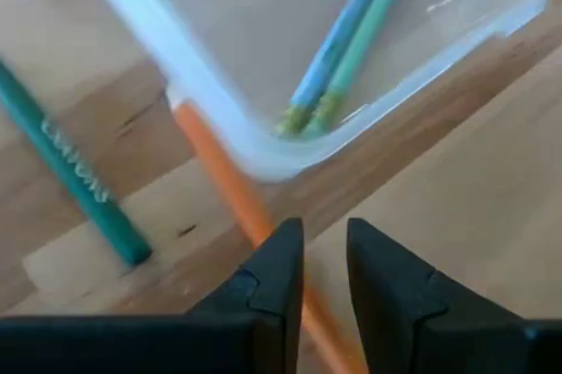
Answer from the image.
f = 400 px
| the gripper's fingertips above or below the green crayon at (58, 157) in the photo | below |
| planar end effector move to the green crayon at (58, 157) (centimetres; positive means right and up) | [-8.1, 1.9] |
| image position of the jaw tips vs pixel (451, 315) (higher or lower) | higher |
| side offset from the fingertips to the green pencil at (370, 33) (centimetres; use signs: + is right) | 2.0 |
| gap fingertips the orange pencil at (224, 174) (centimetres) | 4.1 |
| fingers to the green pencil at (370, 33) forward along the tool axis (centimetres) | 6.6 |
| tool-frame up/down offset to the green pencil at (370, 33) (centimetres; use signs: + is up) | 5.3 |
